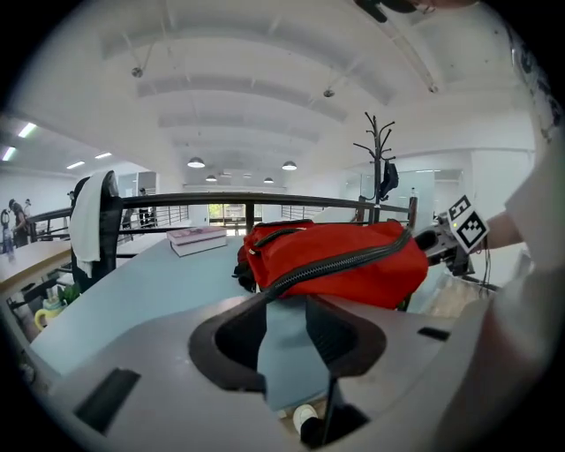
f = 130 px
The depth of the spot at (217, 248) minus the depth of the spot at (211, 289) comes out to twenty-nine centimetres.
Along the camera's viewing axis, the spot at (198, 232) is fifty-two centimetres out.
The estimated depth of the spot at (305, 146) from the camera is five hundred twelve centimetres.
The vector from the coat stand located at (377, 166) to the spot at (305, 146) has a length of five hundred ten centimetres.
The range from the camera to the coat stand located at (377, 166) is ninety centimetres.
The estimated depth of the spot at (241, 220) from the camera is eight hundred fifty-four centimetres.
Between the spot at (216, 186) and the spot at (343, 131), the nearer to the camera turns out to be the spot at (343, 131).
